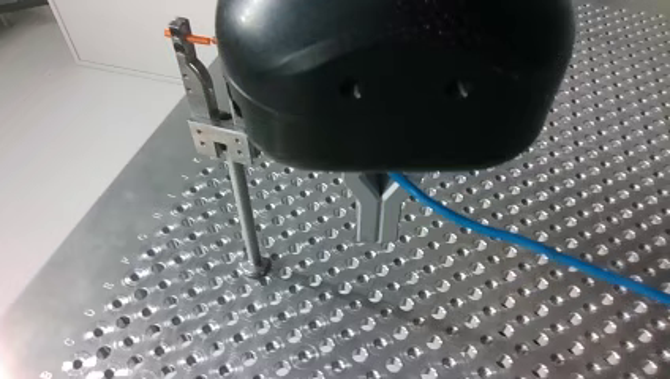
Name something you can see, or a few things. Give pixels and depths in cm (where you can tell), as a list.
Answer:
- blue cable (514, 239)
- orange-tipped clip (206, 130): 22.4 cm

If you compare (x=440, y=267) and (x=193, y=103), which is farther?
(x=440, y=267)

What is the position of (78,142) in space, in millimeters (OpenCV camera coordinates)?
(-757, -178, 1393)

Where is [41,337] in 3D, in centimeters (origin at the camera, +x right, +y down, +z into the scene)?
(-17.5, 7.8, 28.2)

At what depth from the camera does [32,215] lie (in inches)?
48.48

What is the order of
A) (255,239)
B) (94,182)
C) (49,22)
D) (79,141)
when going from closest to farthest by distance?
(255,239)
(94,182)
(79,141)
(49,22)

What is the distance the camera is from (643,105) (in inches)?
17.33

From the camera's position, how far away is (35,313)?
29.2 cm

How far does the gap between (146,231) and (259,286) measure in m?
0.094

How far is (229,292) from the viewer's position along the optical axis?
304 millimetres

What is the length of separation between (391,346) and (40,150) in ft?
4.671

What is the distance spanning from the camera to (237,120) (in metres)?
0.217

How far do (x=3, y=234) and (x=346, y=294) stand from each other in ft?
4.018

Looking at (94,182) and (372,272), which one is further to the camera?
(94,182)

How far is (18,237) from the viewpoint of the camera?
46.85 inches

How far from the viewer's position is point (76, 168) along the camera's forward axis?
1333 mm

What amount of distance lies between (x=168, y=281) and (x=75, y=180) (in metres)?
1.174

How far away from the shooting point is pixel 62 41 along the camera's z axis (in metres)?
1.716
